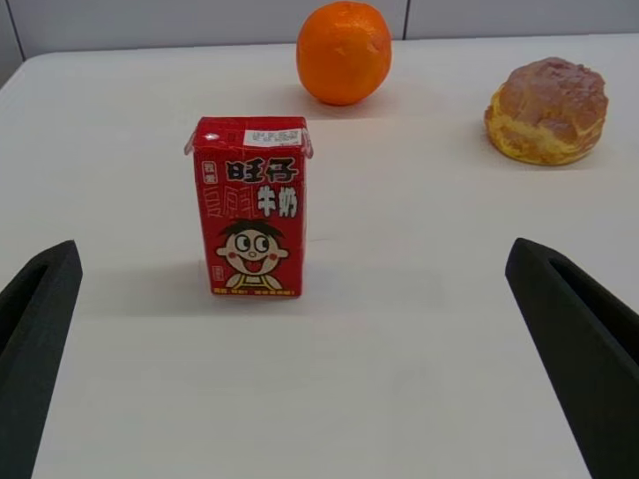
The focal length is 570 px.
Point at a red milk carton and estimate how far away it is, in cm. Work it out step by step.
Location: (251, 206)
Edges: (248, 116), (248, 295)
Span in the image = 295 − 116 = 179 px
Physical span ≈ 8.9 cm
Depth = focal length × physical span ÷ span in the image = 570 × 8.9 ÷ 179 = 28.3 cm
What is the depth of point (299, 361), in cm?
26.4
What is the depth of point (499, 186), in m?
0.370
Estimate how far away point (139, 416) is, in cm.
24.4
